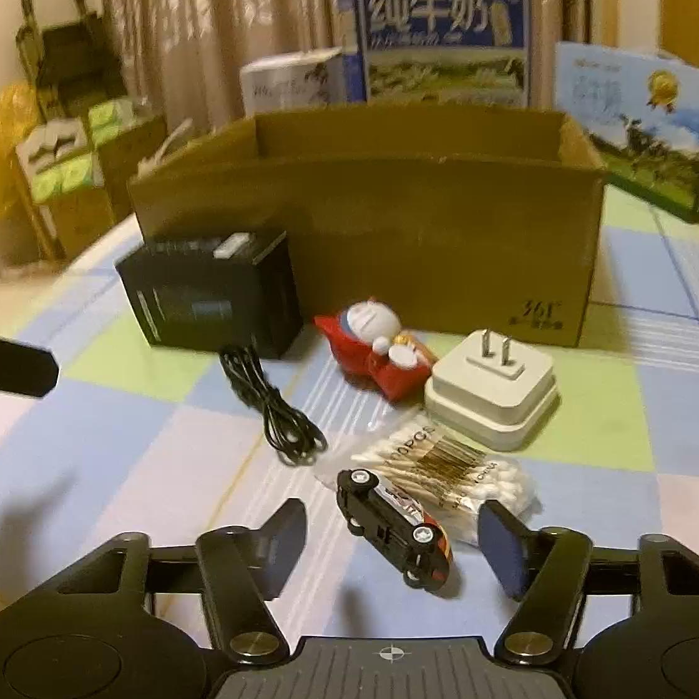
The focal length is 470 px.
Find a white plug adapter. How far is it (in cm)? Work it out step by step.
Pixel: (493, 386)
Opposite edges: (441, 359), (545, 415)
Span in pixels = sqrt((545 - 441)**2 + (415 - 359)**2) = 118 px
True span ~ 6.6 cm
Depth = focal length * true span / span in pixels = 470 * 6.6 / 118 = 26.3 cm
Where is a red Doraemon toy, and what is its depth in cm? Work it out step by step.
Pixel: (369, 344)
Opposite edges: (342, 312), (413, 391)
Span in pixels = sqrt((413 - 342)**2 + (391 - 312)**2) = 106 px
True span ~ 6.4 cm
Depth = focal length * true span / span in pixels = 470 * 6.4 / 106 = 28.4 cm
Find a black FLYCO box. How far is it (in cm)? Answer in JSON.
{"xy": [203, 293], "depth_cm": 28.9}
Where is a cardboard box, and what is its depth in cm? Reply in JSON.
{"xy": [462, 217], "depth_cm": 25.9}
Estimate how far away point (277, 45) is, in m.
1.287
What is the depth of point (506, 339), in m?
0.242
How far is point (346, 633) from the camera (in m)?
0.178
